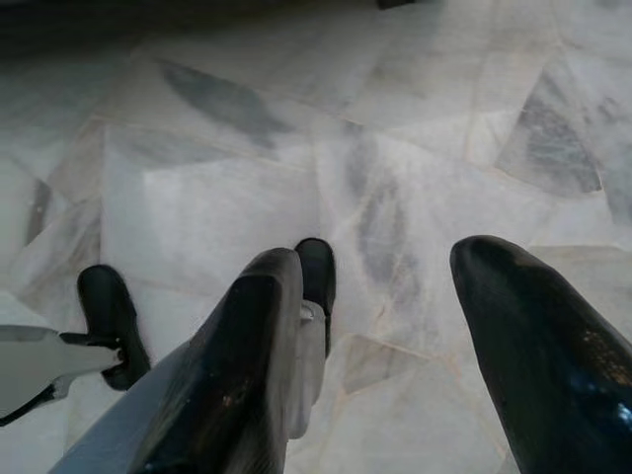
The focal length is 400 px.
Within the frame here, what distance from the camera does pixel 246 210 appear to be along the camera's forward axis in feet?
2.094

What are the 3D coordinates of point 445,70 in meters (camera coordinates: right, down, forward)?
(0.218, -0.260, 0.644)

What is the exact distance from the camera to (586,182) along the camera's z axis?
650mm

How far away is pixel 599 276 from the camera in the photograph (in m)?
0.650

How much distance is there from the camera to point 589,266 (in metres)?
0.649

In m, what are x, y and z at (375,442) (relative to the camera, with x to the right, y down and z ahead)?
(0.103, 0.344, 0.636)

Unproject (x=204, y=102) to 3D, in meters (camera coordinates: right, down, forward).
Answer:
(-0.169, -0.203, 0.629)

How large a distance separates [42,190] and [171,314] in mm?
277

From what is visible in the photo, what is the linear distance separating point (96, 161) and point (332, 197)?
0.375 m

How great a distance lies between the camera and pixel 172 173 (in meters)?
0.628

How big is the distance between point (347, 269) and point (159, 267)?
298 millimetres

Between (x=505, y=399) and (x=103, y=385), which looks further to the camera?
(x=103, y=385)

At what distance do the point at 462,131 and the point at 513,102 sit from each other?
10.0 centimetres

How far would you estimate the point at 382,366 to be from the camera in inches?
25.79

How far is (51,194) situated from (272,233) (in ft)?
1.140

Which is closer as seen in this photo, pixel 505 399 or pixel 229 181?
pixel 505 399

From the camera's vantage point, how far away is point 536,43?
0.650m

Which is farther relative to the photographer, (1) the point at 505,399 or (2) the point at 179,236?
(2) the point at 179,236

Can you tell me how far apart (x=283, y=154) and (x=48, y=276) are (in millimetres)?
414

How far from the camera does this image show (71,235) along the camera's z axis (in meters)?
0.621

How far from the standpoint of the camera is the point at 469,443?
64.1 centimetres
